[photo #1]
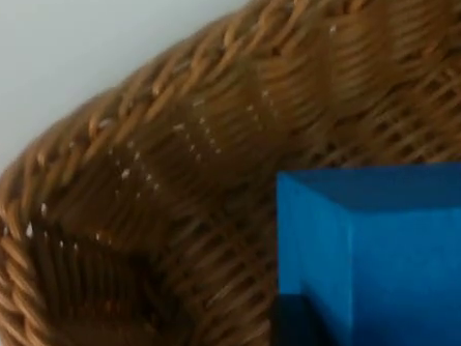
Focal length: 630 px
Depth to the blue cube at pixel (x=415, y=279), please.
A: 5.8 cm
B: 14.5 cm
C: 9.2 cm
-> C
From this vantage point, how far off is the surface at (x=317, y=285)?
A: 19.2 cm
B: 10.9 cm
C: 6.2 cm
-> B
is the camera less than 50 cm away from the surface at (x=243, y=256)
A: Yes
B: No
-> A
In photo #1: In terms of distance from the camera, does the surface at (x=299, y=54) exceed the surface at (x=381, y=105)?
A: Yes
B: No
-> B
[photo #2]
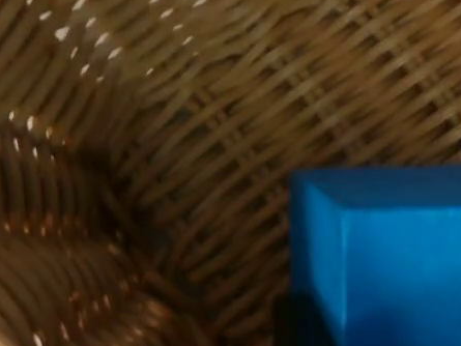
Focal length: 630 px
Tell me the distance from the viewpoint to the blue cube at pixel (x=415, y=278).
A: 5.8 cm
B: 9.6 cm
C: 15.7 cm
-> B
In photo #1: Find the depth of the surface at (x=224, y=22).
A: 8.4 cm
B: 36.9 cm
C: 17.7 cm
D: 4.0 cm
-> C
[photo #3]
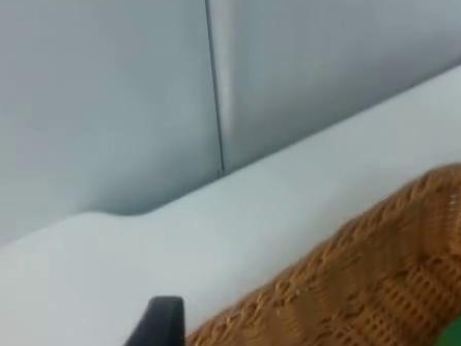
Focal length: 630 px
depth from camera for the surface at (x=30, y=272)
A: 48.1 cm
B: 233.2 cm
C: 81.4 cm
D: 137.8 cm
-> A
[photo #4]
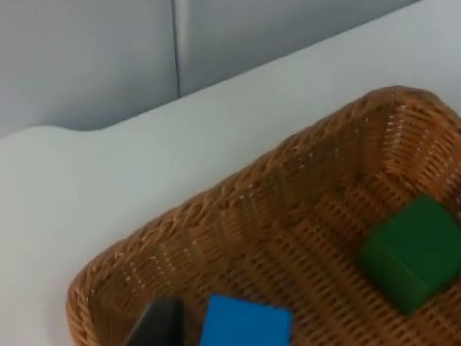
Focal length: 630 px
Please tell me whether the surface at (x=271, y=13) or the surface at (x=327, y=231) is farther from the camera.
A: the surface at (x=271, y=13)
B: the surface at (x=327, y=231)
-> A
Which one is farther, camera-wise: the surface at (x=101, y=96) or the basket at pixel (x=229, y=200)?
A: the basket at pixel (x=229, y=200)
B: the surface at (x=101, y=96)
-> B
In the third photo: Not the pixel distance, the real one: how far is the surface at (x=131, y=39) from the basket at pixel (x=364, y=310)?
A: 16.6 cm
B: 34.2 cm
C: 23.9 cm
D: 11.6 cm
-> C
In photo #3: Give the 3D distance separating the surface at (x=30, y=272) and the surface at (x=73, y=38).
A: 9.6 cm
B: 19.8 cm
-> B
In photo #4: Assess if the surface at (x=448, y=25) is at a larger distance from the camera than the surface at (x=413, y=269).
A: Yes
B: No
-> A
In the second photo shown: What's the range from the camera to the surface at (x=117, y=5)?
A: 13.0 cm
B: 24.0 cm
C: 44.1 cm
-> A
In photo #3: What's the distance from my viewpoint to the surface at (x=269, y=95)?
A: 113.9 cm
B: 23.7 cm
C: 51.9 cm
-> C
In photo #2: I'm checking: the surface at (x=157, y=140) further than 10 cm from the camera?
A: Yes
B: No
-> A
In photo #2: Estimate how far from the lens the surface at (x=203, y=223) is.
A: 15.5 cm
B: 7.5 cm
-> A
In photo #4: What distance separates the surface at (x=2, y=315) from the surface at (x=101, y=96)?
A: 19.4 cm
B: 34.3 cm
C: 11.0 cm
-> A
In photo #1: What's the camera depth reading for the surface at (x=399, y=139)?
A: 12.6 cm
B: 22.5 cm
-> B
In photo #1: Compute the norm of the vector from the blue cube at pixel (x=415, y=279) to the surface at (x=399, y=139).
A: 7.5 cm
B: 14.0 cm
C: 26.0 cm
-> B
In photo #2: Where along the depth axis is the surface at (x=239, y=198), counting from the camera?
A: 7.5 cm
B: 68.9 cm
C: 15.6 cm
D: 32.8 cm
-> C
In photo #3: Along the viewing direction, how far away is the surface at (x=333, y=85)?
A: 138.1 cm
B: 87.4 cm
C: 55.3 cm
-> C
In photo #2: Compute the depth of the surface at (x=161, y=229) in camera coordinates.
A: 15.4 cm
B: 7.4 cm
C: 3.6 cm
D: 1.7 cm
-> A
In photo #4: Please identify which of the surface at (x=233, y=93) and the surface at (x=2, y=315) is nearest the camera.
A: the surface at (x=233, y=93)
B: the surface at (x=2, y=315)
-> B
